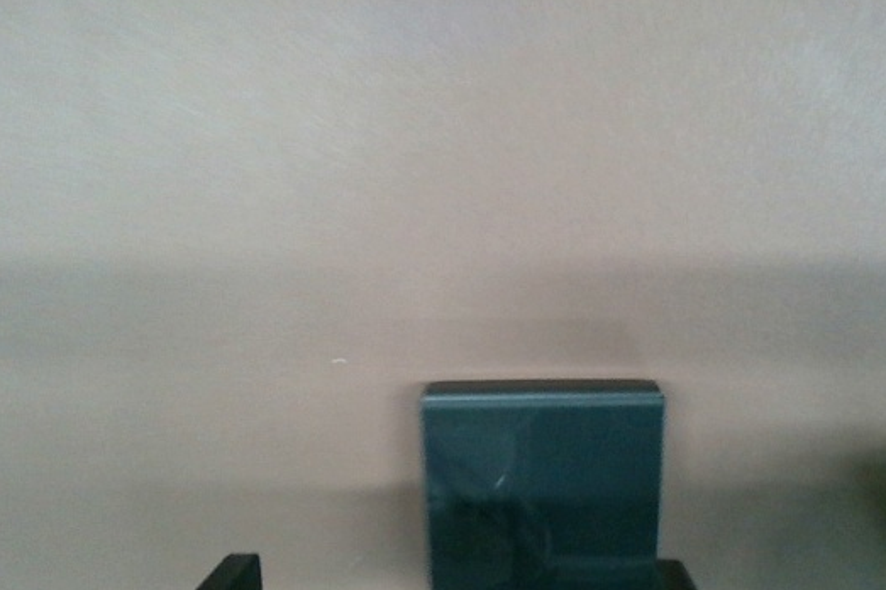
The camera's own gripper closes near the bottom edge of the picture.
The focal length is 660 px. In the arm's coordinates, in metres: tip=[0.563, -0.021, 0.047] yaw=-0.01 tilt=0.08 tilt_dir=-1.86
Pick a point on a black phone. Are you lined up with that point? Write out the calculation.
Black phone: at (544, 500)
Where the gripper would land: (470, 503)
Error right in the image ≈ 0.022 m
Error up in the image ≈ 0.001 m
Image right, in the arm's axes = (cos(yaw), sin(yaw)) = (cos(-0.01), sin(-0.01)) = (1.000, -0.010)
Image up, in the arm's axes = (-sin(yaw), cos(yaw)) = (0.010, 1.000)
Move = error right * image right + error up * image up = 0.022 * (1.000, -0.010) + 0.001 * (0.010, 1.000) = (0.022, 0.001) m
New position = tip + move = (0.563, -0.021) + (0.022, 0.001) = (0.585, -0.020) m
Length of the move = sqrt(0.022^2 + 0.001^2) = 0.022 m
Lined up (within 0.02 m)? 0.022 >= 0.02, so no
